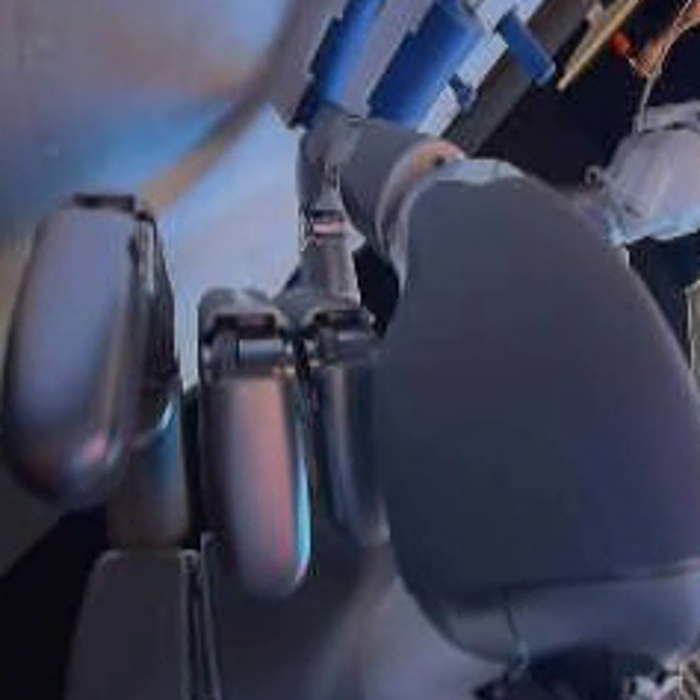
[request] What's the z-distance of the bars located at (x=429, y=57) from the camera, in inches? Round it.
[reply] Approximately 5 inches
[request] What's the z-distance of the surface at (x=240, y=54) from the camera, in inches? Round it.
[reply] Approximately 4 inches
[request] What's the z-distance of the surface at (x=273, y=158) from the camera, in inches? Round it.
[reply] Approximately 6 inches
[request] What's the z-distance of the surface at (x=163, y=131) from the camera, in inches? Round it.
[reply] Approximately 4 inches
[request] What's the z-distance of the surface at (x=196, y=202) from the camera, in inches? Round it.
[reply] Approximately 6 inches
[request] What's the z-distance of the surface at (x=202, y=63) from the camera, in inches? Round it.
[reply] Approximately 4 inches
